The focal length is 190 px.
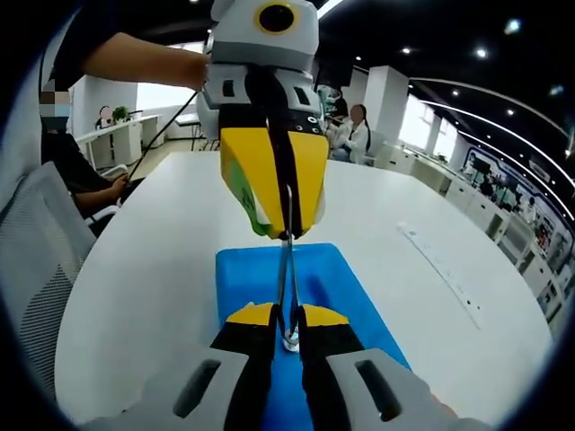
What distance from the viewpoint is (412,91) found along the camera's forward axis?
10.943 feet

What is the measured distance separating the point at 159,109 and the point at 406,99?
217.46 inches

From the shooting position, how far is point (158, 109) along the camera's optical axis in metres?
2.977

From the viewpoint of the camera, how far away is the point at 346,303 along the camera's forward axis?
165 mm

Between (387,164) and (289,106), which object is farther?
(387,164)

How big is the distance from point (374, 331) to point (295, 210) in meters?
0.126

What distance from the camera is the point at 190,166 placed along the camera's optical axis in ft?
1.507

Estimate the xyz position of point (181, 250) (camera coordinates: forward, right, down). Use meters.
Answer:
(0.217, -0.141, 0.041)

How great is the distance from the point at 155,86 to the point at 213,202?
4.740 meters

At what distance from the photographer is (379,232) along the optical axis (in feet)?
1.101

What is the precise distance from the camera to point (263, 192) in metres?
0.080

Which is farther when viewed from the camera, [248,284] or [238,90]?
[248,284]

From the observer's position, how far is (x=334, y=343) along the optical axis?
0.068 m

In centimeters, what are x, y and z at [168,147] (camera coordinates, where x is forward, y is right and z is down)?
(311.7, -246.9, -147.5)

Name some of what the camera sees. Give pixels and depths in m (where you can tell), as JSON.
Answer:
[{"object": "slim metal tweezers", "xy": [286, 270]}, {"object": "open blue rectangular container", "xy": [332, 279], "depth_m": 0.188}, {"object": "small silvery washer", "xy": [289, 343]}]

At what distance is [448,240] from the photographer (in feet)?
1.184

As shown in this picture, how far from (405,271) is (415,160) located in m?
2.913

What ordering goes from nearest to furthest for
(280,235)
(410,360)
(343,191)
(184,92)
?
1. (280,235)
2. (410,360)
3. (343,191)
4. (184,92)
